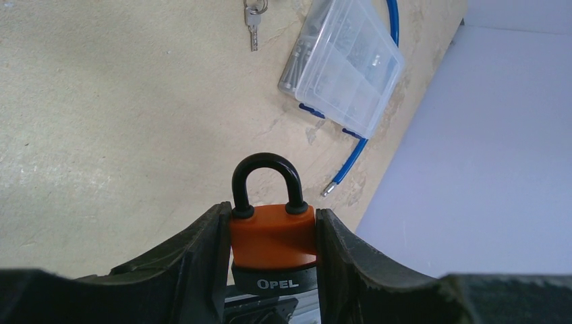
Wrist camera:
- distance from camera to the surface at <360, 193>: 25.2 inches
- camera depth of the surface at <230, 87>: 11.3 inches
- est. distance the surface at <106, 134> to the surface at <230, 87>: 4.6 inches
- nearer item, the surface at <106, 134> vs the surface at <311, 94>: The surface at <106, 134>
